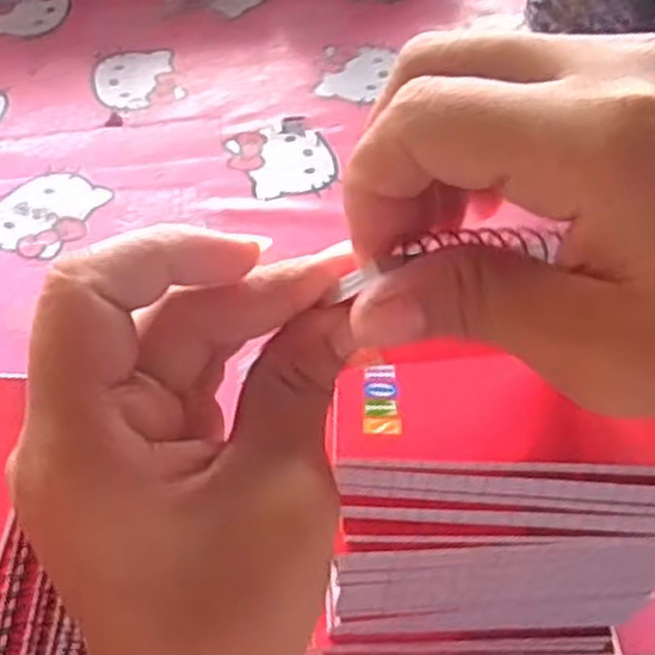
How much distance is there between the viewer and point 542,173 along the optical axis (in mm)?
154

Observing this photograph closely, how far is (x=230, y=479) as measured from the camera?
0.607 feet

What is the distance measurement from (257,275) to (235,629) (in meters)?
0.076

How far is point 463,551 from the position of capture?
31.9 centimetres

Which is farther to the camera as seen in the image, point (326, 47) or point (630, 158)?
point (326, 47)

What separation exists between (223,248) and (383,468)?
12.9 cm

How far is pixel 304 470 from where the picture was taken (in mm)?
192

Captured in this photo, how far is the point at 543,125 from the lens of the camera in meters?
0.152

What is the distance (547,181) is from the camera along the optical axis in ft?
0.507

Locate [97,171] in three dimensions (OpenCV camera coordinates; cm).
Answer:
(-16.6, -11.3, 61.2)

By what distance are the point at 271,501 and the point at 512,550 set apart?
0.163m

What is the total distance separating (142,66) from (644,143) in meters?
0.607

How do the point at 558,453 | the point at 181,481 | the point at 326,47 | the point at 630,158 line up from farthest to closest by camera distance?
the point at 326,47, the point at 558,453, the point at 181,481, the point at 630,158

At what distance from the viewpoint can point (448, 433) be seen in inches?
11.65

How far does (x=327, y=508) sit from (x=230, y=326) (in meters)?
0.046

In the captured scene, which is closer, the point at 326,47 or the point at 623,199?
the point at 623,199

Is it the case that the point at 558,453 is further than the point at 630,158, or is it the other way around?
the point at 558,453

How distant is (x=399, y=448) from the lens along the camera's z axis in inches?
11.58

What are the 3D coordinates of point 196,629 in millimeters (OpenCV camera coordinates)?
(-26, 60, 177)

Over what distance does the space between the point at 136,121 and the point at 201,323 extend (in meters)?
0.497

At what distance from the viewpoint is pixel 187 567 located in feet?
0.583

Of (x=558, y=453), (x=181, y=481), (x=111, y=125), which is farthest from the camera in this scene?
(x=111, y=125)

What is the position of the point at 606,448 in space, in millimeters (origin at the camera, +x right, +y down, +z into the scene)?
(92, 39, 291)
